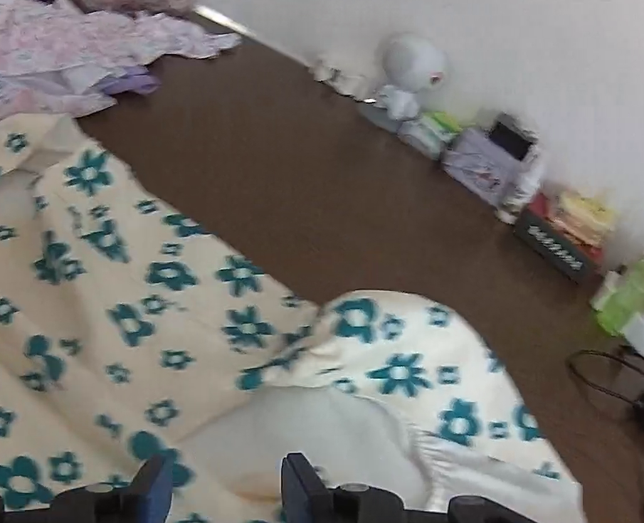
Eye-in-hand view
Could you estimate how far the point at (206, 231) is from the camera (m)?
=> About 0.365 m from the camera.
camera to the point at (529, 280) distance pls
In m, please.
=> Close to 0.520 m.
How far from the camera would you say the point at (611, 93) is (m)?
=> 0.572 m.
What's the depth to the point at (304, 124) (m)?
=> It's about 0.588 m away.
